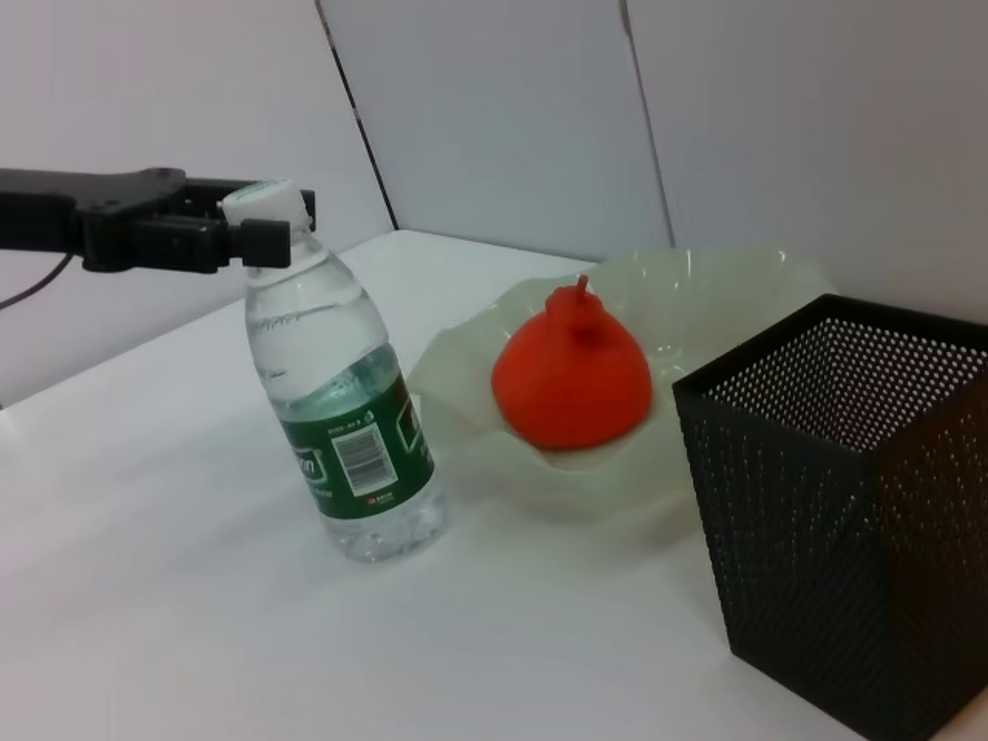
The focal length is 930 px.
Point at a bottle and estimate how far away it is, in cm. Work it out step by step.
Location: (324, 355)
Edge pixels: (261, 182), (395, 555)
Apparent span = √((395 - 261)² + (555 - 182)²) = 396 px
Actual span ≈ 18.0 cm
Distance = focal length · actual span / apparent span = 930 · 18.0 / 396 = 42.3 cm
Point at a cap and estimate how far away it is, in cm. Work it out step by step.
Location: (269, 199)
Edge pixels: (221, 203), (304, 203)
Apparent span = 304 - 221 = 83 px
Actual span ≈ 3.3 cm
Distance = focal length · actual span / apparent span = 930 · 3.3 / 83 = 37.0 cm
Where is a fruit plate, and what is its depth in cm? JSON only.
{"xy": [687, 304], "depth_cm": 53.7}
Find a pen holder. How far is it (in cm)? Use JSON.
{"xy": [835, 613], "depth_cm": 27.2}
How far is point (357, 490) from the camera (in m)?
0.423
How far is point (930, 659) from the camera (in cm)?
27.2
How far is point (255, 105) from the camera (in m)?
0.867
